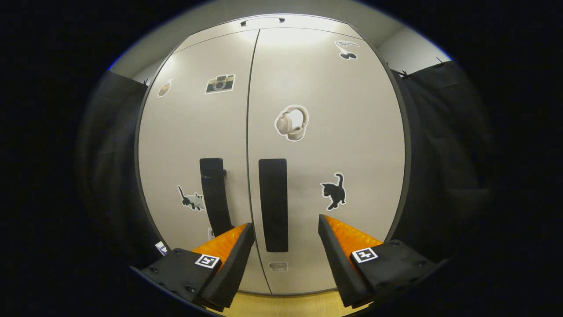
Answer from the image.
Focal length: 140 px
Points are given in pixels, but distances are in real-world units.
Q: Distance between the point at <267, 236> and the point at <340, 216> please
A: 4.6in
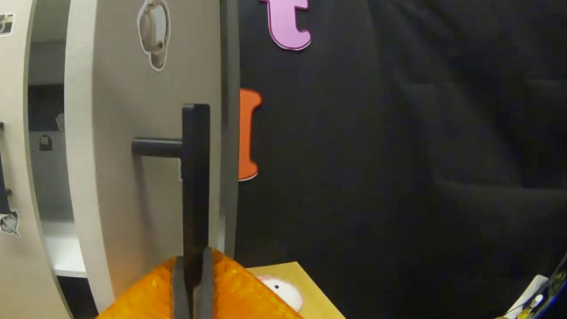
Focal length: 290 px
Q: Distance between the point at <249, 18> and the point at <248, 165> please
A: 18.9in
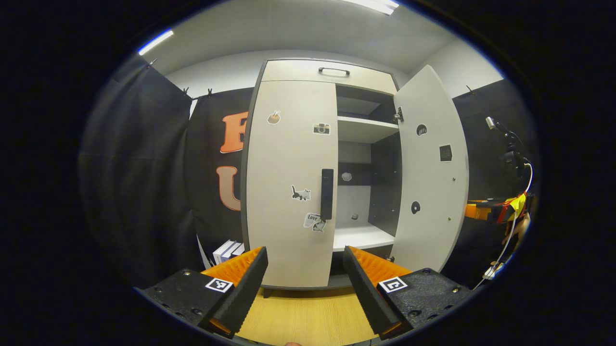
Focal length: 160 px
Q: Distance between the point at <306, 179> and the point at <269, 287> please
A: 18.8in
